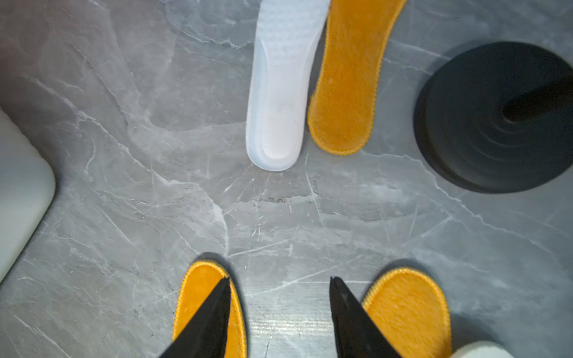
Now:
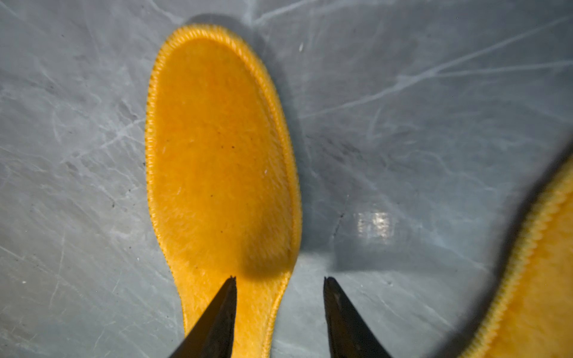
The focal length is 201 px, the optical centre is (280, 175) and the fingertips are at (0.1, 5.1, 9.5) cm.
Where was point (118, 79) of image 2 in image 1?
[169, 272]
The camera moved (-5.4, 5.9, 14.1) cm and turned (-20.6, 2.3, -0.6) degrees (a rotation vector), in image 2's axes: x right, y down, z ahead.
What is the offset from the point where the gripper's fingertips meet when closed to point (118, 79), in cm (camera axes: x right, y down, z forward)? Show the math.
Match in image 1: (169, 272)
Lens distortion: small, but non-square pixels can throw off triangulation
Estimated depth: about 9.8 cm
Right of the camera: about -7.9 cm
Down from the camera: about -4.3 cm
From the fingertips = (right, down, depth) - fingertips = (-7.9, -4.3, 9.8) - (0.1, 5.1, 9.5) = (-8.0, -9.4, 0.3) cm
If I closed now, would that point be between the fingertips? no
